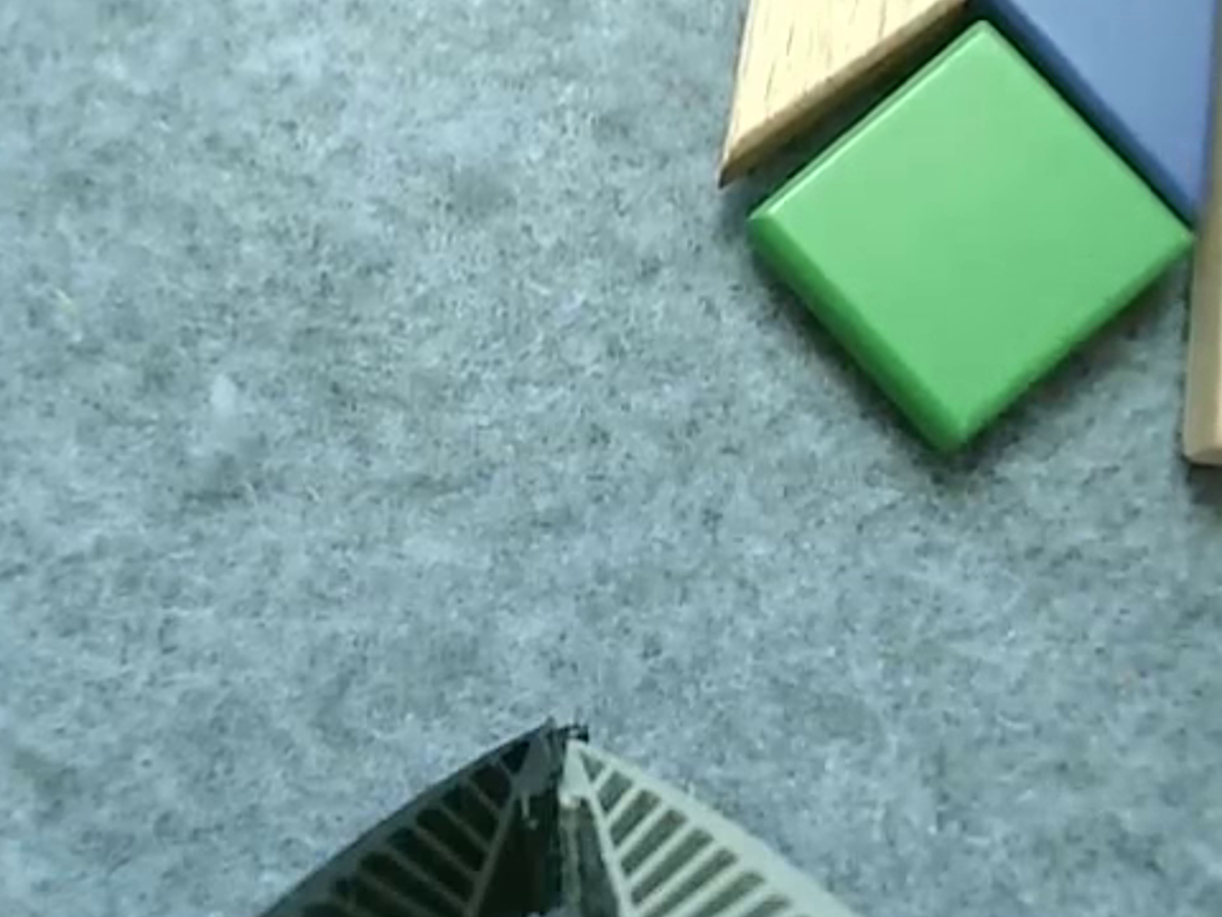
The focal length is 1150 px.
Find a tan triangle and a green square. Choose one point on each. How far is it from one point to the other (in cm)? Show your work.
Tan triangle: at (821, 31), depth: about 13.0 cm
Green square: at (963, 240), depth: about 12.7 cm
Difference across the image: about 2.9 cm
Depth difference = 13.0 - 12.7 = 0.3 cm
Total distance = sqrt(difference across the image^2 + depth difference^2) = sqrt(2.9^2 + 0.3^2) = 2.9 cm
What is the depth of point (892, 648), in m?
0.132
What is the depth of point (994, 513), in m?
0.133
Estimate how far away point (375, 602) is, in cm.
13.6
